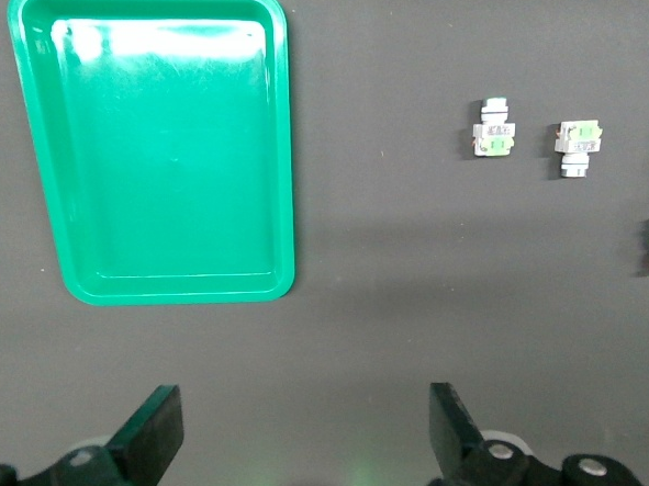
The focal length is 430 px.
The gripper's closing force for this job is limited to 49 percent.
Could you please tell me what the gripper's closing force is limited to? The gripper's closing force is limited to 49 percent.
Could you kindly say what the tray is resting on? The tray is resting on a plain grey surface.
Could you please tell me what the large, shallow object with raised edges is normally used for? Holding or carrying items
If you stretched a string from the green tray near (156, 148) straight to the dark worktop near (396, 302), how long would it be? 34.1 cm.
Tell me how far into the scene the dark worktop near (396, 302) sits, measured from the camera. 54.6 cm.
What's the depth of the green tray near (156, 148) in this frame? 48.0 cm.
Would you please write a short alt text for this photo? A green tray and two small white parts lie on a grey surface, with black gripper fingers at the bottom edge.
